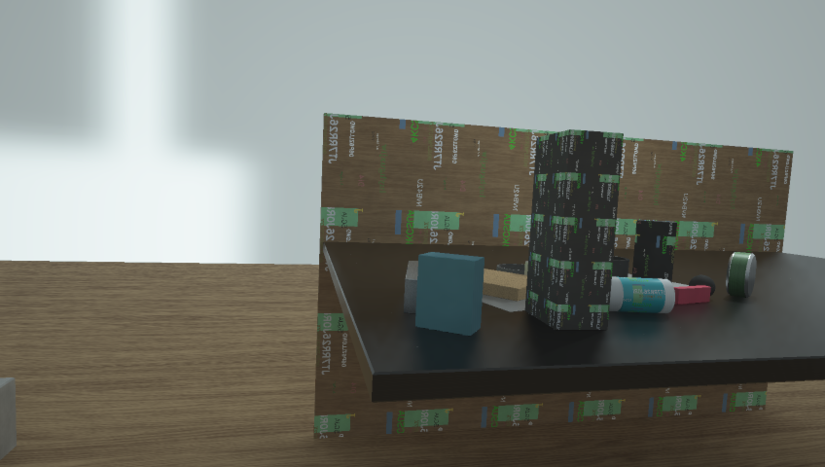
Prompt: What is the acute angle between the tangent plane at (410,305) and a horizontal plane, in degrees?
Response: approx. 90 degrees

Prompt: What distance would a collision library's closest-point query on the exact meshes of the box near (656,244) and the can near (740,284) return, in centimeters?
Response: approx. 9.9cm

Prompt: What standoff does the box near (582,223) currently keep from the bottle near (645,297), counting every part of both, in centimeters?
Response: approx. 2.1cm

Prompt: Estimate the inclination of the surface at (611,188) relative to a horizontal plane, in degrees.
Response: approx. 90 degrees

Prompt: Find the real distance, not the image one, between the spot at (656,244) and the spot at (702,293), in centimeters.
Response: approx. 17.9cm

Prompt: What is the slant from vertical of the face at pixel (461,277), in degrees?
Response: approx. 0 degrees

